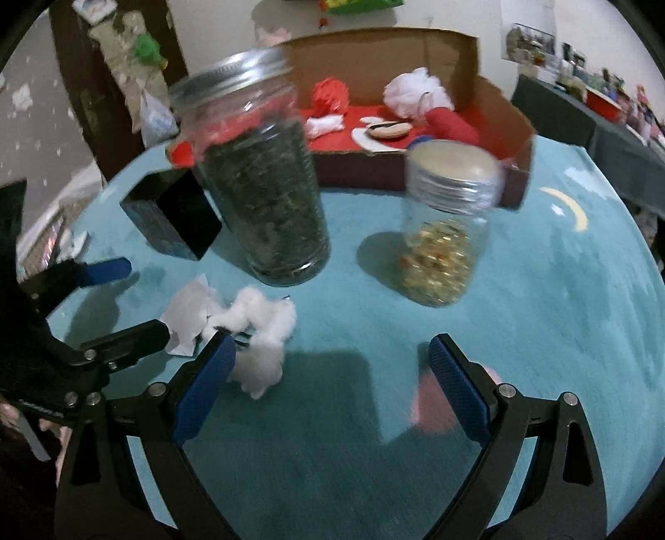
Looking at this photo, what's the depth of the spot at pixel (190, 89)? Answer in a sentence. The spot at pixel (190, 89) lies at roughly 6.8 centimetres from the camera.
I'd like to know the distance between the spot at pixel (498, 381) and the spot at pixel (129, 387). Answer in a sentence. The distance separating the spot at pixel (498, 381) and the spot at pixel (129, 387) is roughly 22.2 centimetres.
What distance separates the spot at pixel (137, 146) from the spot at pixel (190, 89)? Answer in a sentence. The estimated distance from the spot at pixel (190, 89) to the spot at pixel (137, 146) is 143.8 centimetres.
